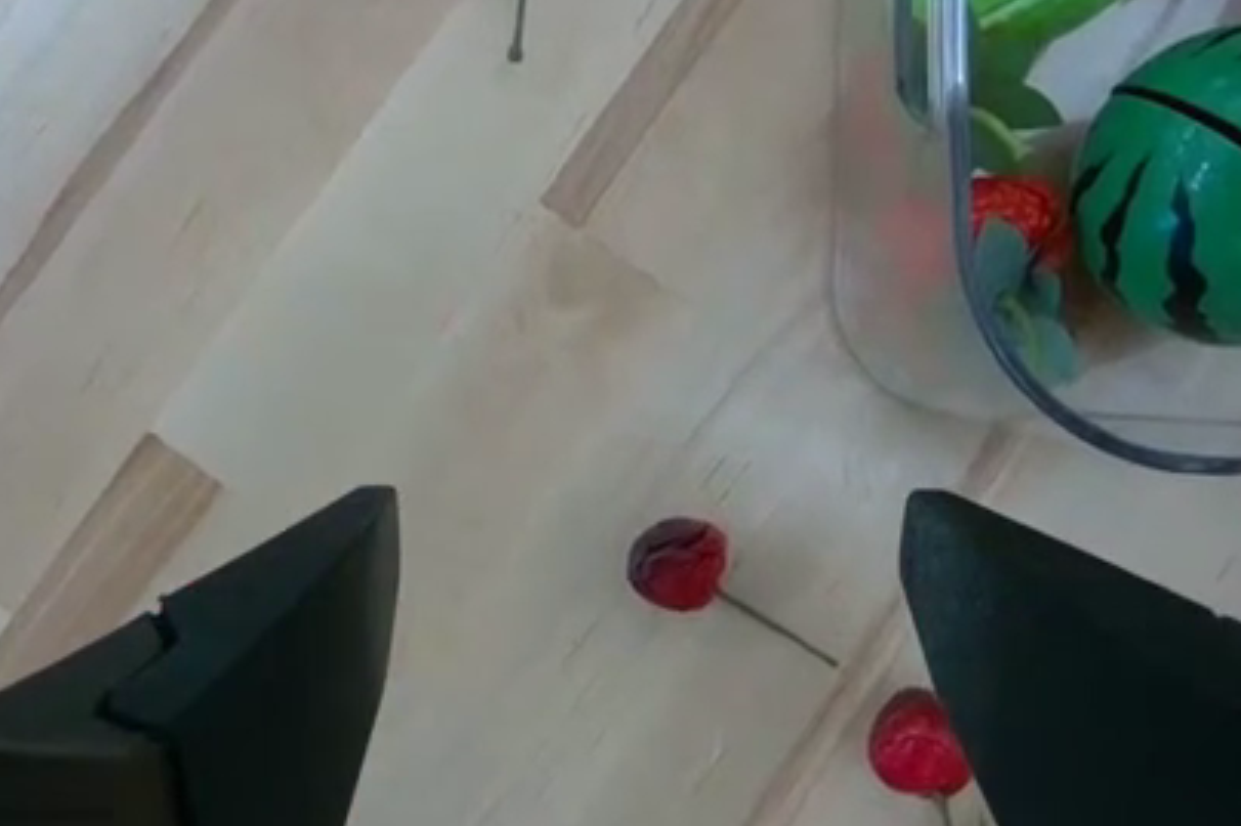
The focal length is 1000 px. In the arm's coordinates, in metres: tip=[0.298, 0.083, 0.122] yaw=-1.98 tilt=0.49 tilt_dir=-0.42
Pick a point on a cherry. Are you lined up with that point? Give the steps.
Cherry: at (677, 563)
Spot straight below the gripper: (608, 517)
Gap right in the picture ≈ 0.014 m
Gap up in the picture ≈ -0.009 m
Picture right, in the arm's axes = (cos(yaw), sin(yaw)) = (cos(-1.98), sin(-1.98)) = (-0.398, -0.917)
Picture up, in the arm's axes = (-sin(yaw), cos(yaw)) = (0.917, -0.398)
Move = gap right × picture right + gap up × picture up = 0.014 × (-0.398, -0.917) + (-0.009) × (0.917, -0.398) = (-0.014, -0.009) m
New position = tip + move = (0.298, 0.083) + (-0.014, -0.009) = (0.284, 0.074) m
Length of the move = √((-0.014)² + (-0.009)²) = 0.017 m
Lined up (within 0.02 m)? 0.017 < 0.02, so yes
